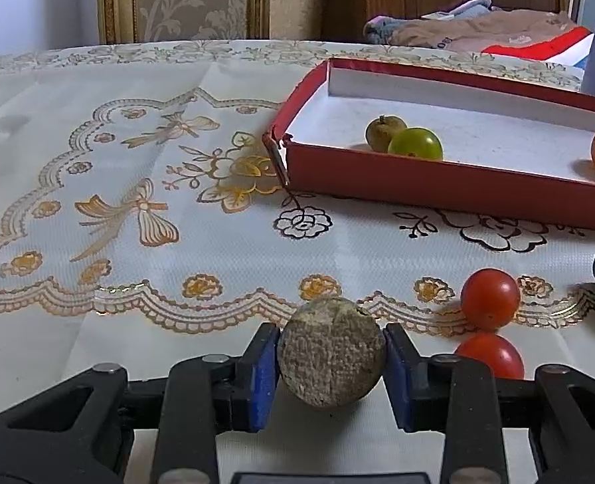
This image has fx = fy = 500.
What's the z-distance of the spot at pixel (x=477, y=49) from the camera? Answer in a sentence.
Answer: Relative to the camera, the spot at pixel (x=477, y=49) sits at a depth of 1051 mm.
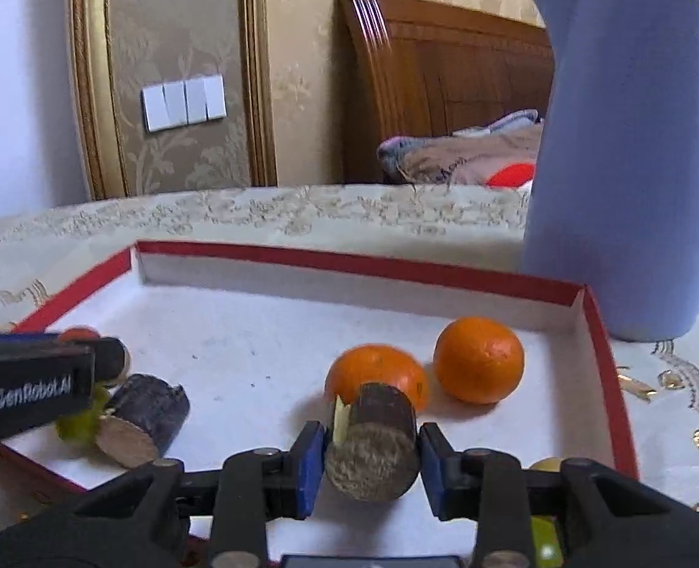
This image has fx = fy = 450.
What's the z-distance of the spot at pixel (x=148, y=234) from the camera? Answer in a sentence.
Answer: Relative to the camera, the spot at pixel (x=148, y=234) sits at a depth of 441 mm.
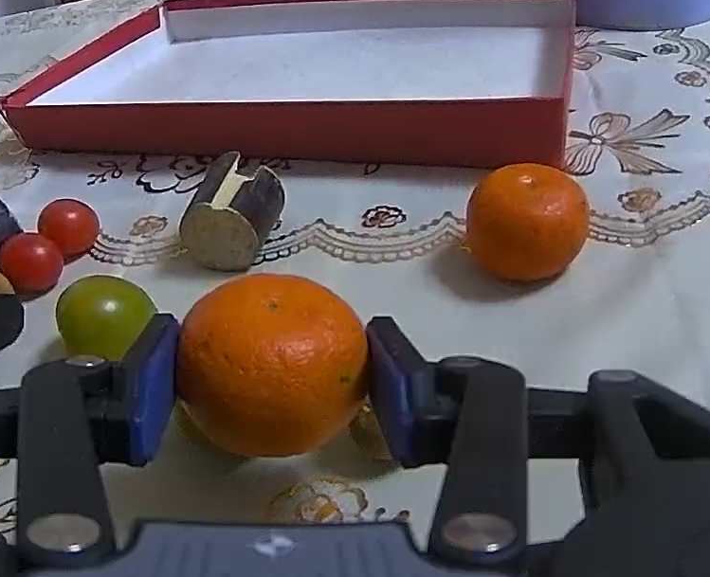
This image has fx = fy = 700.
What's the z-distance of the spot at pixel (x=510, y=332) from the camera? Answer in a sentence.
Answer: Relative to the camera, the spot at pixel (x=510, y=332) sits at a depth of 231 mm.
